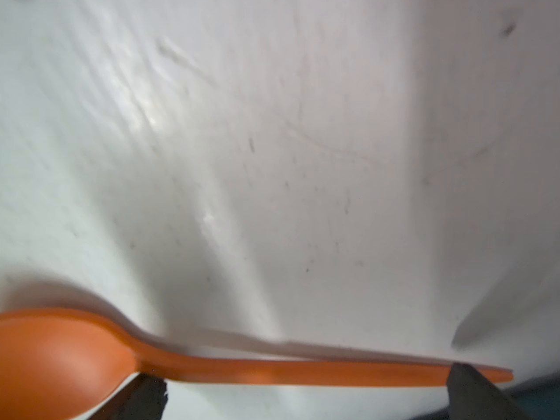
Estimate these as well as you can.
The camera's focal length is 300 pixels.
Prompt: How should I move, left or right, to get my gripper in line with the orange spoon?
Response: left

